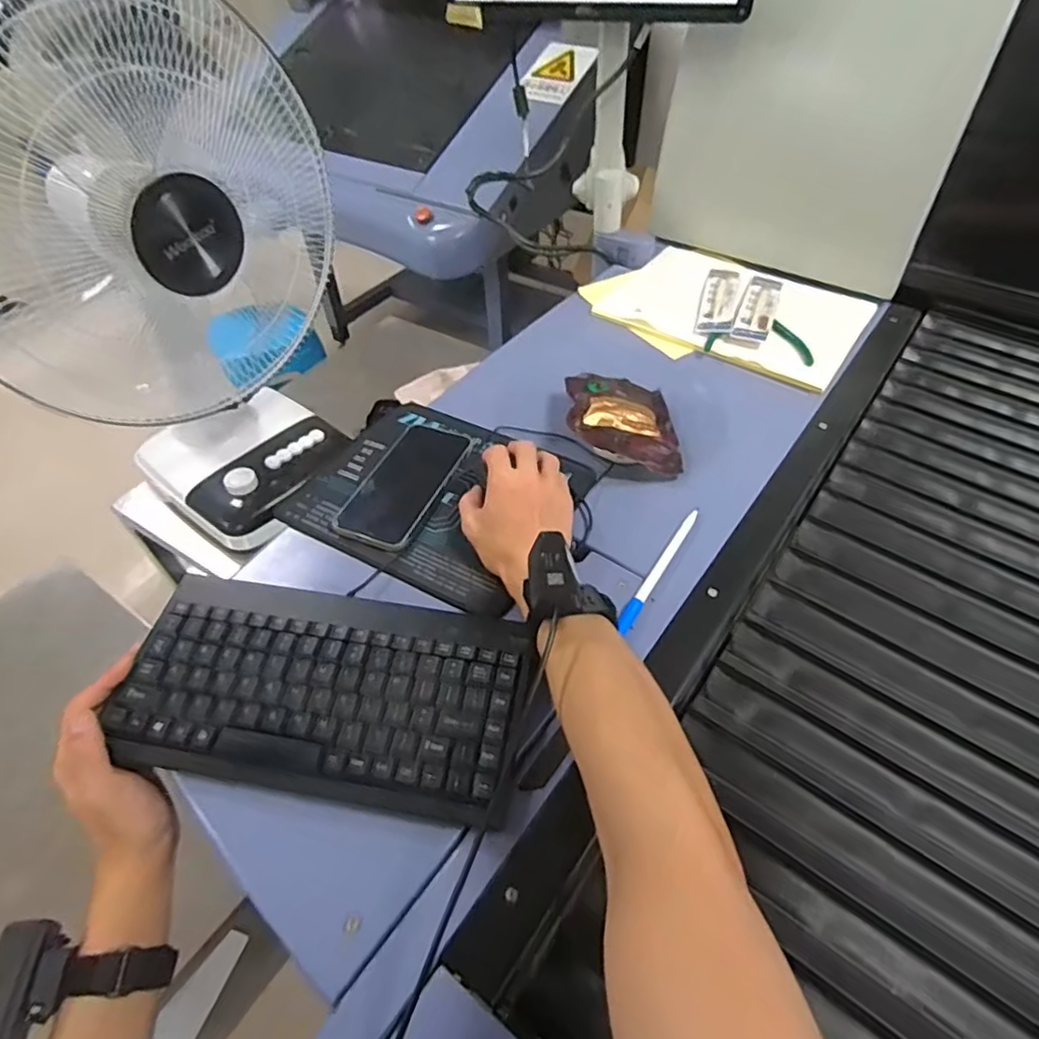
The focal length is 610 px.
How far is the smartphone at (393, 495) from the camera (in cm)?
59.9
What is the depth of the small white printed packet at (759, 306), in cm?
80.1
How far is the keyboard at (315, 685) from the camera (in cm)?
44.1
